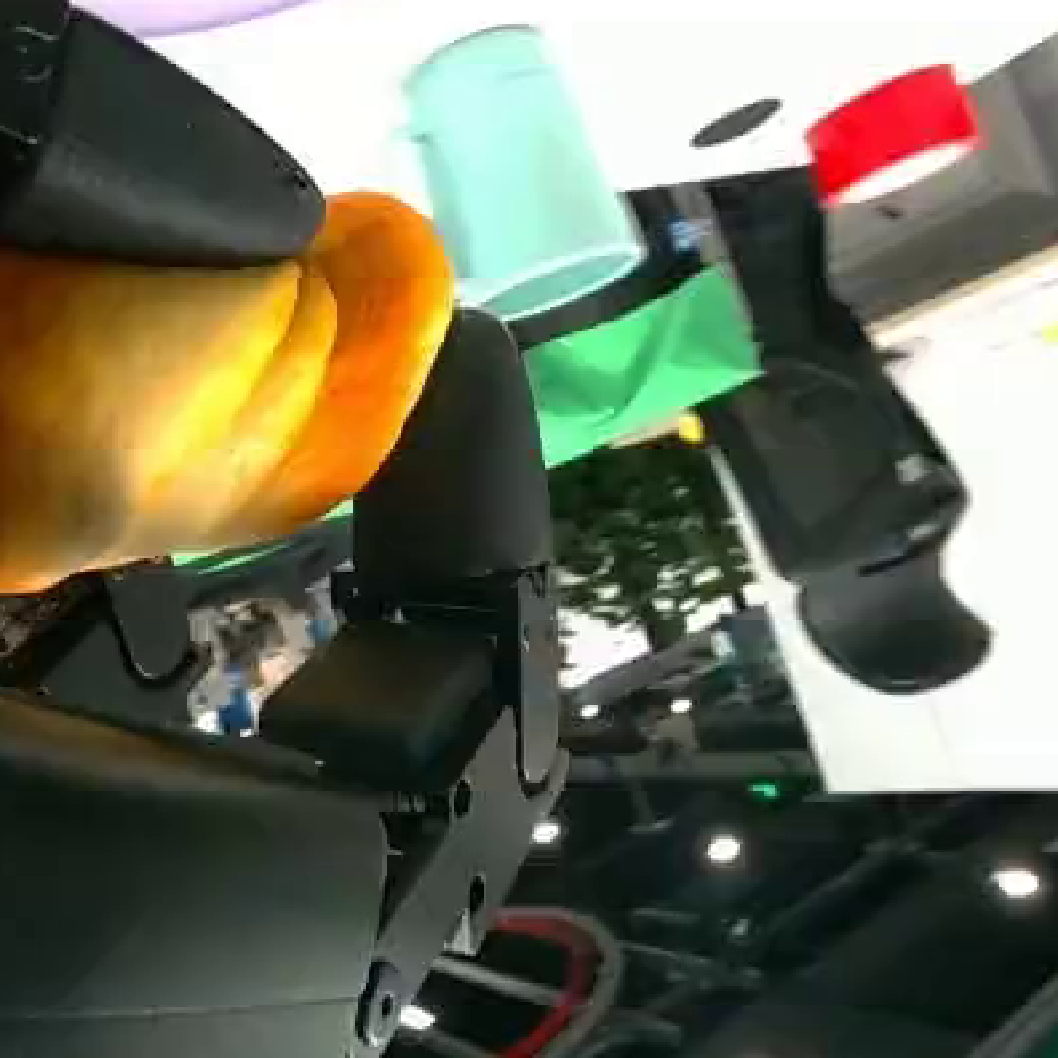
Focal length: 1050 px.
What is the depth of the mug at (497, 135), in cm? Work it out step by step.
Real span ≈ 11.1 cm
Edge pixels: (459, 42), (565, 301)
Span in the image = √((565 − 459)² + (301 − 42)²) = 280 px
Distance = focal length × real span ÷ span in the image = 1050 × 11.1 ÷ 280 = 41.6 cm
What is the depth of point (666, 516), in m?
5.070
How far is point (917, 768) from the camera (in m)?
2.503
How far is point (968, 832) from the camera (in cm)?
436.1
